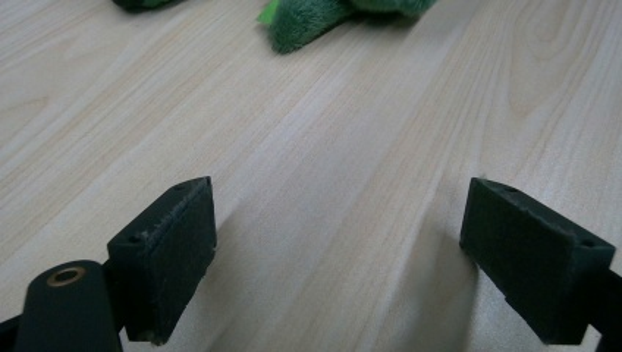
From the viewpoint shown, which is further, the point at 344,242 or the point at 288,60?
the point at 288,60

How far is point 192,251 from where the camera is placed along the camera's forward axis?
76 mm

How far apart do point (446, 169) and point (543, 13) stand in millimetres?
111

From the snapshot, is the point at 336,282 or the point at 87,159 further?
the point at 87,159

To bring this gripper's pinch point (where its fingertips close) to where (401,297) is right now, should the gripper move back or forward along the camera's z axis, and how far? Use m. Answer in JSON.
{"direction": "back", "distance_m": 0.018}

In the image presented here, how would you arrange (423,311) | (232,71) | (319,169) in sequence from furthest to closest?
(232,71) → (319,169) → (423,311)

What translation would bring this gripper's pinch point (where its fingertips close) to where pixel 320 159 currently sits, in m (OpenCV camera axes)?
(-0.006, -0.014, 0.005)

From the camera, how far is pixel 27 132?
124mm

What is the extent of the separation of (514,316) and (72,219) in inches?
5.65

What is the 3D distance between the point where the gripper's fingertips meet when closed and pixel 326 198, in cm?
0.5

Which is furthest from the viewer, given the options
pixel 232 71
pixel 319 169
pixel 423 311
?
pixel 232 71

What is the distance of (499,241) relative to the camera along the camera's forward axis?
0.245ft

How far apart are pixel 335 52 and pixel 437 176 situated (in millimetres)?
73

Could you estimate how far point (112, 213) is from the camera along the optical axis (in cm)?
10.8

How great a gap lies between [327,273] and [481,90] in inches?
3.97

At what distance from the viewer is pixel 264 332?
0.298 ft

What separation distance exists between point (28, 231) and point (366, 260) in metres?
0.111

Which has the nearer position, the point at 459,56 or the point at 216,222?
the point at 216,222

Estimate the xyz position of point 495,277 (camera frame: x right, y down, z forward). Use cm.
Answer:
(4.5, 2.5, 7.7)

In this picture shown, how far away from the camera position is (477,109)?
0.129 metres

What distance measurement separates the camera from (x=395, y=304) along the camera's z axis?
0.309ft

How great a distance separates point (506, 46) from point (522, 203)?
11.1 cm

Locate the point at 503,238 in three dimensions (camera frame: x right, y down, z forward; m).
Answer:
(0.045, 0.014, 0.073)

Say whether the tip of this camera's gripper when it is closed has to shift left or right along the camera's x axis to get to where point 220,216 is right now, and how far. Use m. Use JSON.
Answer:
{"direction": "left", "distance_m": 0.040}

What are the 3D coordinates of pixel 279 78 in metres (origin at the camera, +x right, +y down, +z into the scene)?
(-0.014, -0.042, 0.137)

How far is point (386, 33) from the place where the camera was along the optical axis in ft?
0.495

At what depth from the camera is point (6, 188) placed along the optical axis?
0.368 ft
